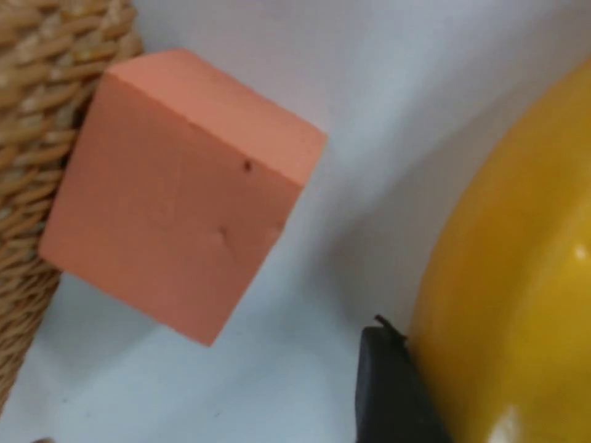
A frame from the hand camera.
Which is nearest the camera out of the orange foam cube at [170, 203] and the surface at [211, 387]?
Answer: The orange foam cube at [170, 203] is nearer.
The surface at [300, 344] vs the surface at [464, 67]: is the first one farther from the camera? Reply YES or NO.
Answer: YES
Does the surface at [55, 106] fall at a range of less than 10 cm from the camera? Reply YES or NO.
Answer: YES
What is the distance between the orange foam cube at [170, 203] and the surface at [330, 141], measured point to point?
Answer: That's roughly 4.3 cm.
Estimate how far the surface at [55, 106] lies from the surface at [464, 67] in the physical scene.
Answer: ~7.2 cm
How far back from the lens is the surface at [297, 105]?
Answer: It's 11.2 cm away.
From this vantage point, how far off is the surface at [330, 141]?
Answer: Around 11.3 cm.
